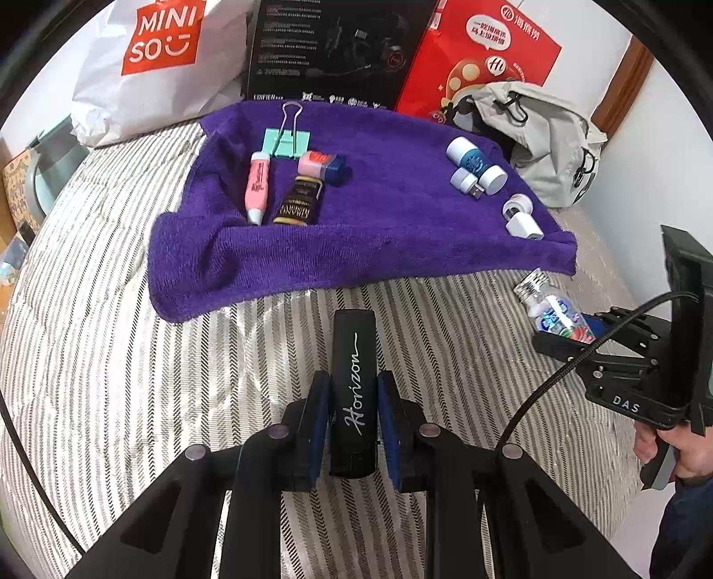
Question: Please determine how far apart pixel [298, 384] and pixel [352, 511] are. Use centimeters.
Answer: 7.0

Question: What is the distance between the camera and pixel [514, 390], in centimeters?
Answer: 15.7

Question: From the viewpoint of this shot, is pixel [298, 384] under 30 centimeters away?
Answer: Yes

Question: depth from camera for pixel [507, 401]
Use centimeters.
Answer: 15.2

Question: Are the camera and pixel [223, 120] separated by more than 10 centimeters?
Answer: Yes

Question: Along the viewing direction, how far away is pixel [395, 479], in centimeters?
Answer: 7.0

